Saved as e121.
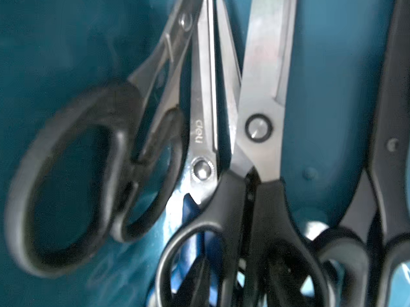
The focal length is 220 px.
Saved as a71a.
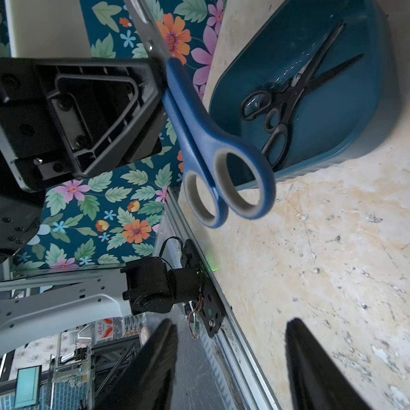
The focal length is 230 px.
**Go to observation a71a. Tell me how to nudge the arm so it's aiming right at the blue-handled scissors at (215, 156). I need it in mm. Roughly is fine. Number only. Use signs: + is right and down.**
-3, -61

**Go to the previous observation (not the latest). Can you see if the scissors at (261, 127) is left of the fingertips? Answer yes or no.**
No.

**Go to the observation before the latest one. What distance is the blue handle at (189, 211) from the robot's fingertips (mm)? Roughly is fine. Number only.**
30

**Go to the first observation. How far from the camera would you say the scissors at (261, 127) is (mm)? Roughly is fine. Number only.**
78

